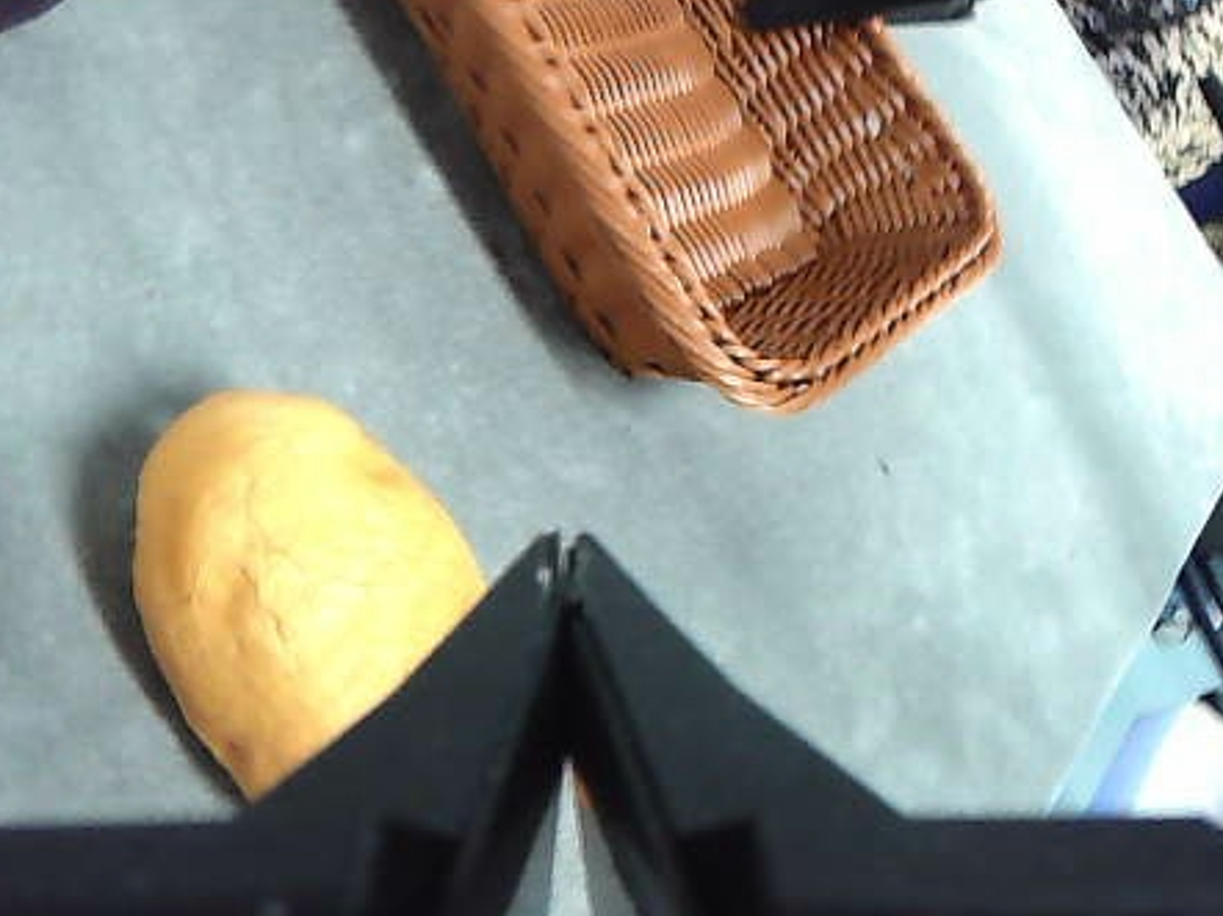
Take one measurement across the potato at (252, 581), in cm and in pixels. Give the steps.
True span ≈ 5.9 cm
Edges: (155, 663), (397, 461)
Apparent span = √((397 - 155)² + (663 - 461)²) = 315 px
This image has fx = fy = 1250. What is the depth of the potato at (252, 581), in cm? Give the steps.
Depth = focal length × true span / apparent span = 1250 × 5.9 / 315 = 23.4 cm
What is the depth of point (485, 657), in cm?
10.1
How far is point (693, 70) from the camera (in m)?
0.472
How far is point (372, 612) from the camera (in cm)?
23.2
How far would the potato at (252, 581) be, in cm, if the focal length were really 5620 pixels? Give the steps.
Depth = focal length × true span / apparent span = 5620 × 5.9 / 315 = 105.3 cm
